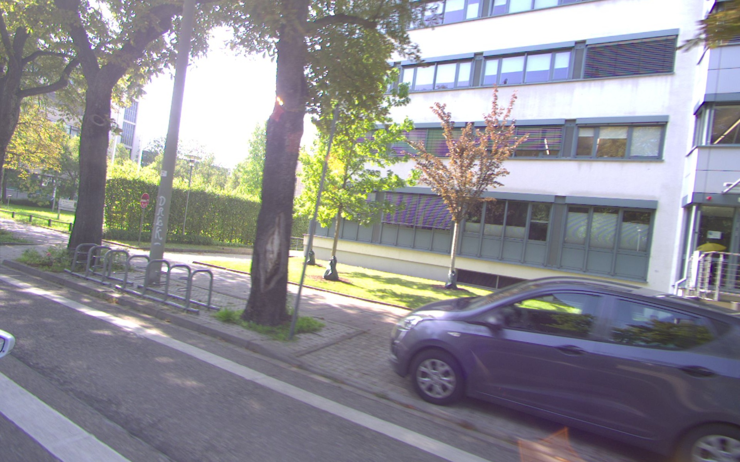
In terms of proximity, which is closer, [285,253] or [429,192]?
[285,253]

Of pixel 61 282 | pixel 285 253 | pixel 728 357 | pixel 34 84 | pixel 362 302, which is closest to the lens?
pixel 728 357

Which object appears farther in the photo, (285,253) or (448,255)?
(448,255)

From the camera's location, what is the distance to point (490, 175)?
13629 mm

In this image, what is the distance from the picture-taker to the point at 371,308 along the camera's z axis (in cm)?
886

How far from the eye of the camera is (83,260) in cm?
891

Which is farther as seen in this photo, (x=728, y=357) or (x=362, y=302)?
(x=362, y=302)

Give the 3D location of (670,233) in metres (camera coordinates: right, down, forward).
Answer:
(10.59, -0.26, 13.46)

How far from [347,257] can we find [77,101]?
12476 mm

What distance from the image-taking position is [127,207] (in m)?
17.7

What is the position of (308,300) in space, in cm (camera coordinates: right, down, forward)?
(-149, 132, 891)

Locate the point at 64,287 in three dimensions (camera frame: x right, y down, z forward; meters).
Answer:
(-5.93, 0.86, 7.36)

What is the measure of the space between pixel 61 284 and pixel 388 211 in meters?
8.38

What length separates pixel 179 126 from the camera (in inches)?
324

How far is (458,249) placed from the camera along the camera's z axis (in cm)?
1711

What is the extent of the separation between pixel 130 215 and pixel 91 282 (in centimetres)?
1166

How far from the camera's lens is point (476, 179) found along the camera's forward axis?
45.2ft

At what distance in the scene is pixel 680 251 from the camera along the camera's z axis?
12833mm

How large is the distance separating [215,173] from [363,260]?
40.6 m

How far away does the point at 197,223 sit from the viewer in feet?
68.0

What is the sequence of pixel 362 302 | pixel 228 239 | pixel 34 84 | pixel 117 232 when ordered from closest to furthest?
pixel 362 302 → pixel 34 84 → pixel 117 232 → pixel 228 239

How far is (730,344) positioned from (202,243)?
21369 mm

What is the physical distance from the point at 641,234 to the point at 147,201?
19.2m
